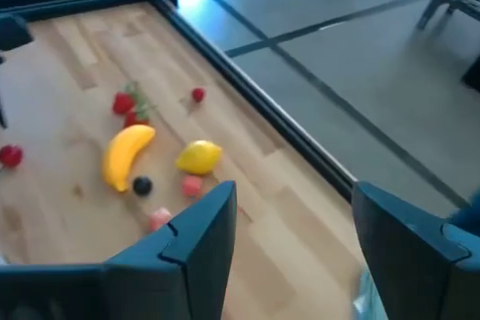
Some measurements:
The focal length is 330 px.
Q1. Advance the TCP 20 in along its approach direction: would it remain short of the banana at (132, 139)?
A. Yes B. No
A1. B.

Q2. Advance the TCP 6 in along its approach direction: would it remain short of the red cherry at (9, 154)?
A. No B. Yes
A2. B.

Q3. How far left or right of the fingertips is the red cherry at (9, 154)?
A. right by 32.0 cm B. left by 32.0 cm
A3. B.

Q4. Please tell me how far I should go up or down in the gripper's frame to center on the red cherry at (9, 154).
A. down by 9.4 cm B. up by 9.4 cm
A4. A.

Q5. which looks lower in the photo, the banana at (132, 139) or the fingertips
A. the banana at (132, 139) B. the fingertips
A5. B.

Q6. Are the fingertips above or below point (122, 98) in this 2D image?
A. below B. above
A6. A.

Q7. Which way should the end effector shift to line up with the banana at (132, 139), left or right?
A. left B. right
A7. A.

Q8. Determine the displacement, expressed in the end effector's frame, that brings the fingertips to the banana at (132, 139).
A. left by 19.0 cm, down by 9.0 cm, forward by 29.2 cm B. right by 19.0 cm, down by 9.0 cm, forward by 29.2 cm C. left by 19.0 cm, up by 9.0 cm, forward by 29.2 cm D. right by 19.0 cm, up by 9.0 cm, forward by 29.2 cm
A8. A.

